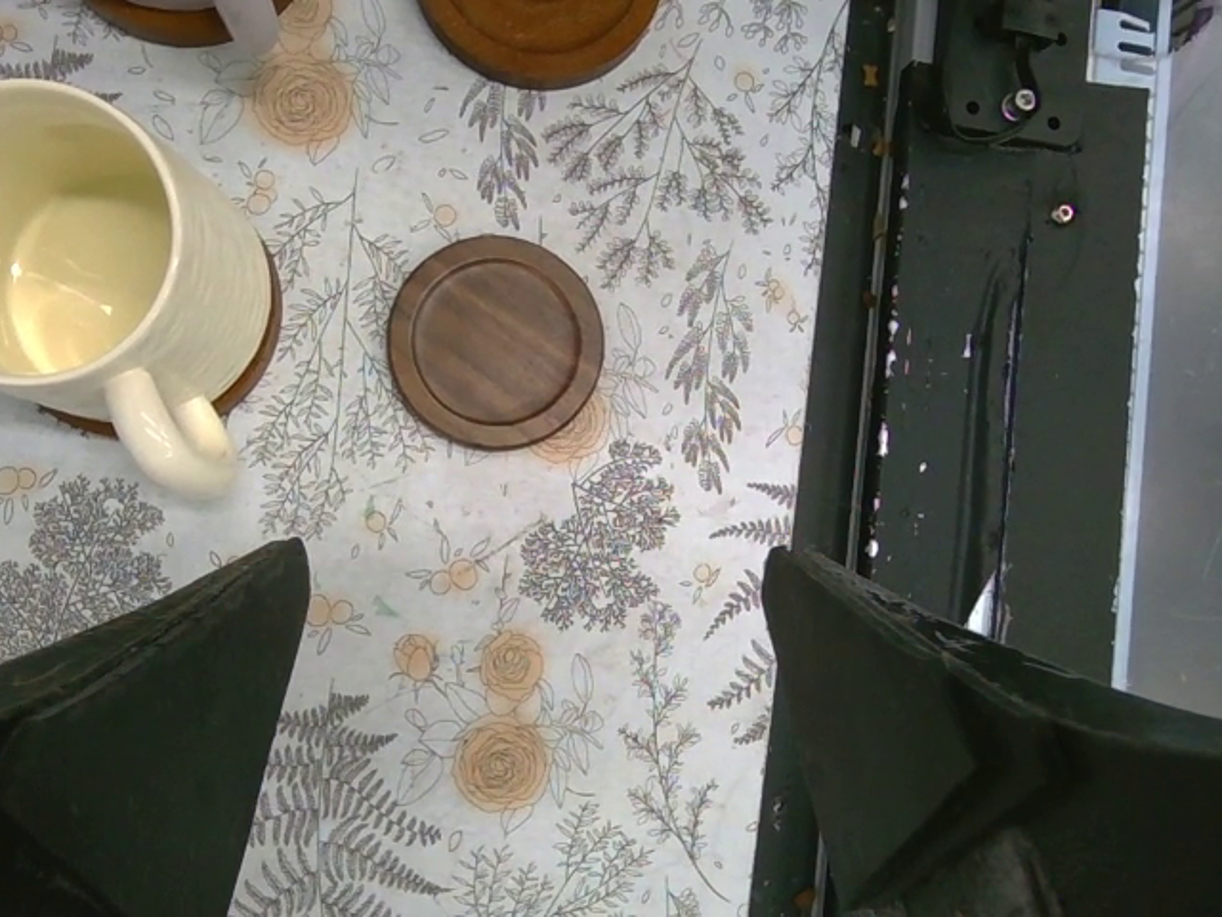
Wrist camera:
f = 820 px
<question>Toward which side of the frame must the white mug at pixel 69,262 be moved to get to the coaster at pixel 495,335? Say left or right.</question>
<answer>right</answer>
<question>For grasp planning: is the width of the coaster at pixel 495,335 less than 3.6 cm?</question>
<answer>No</answer>
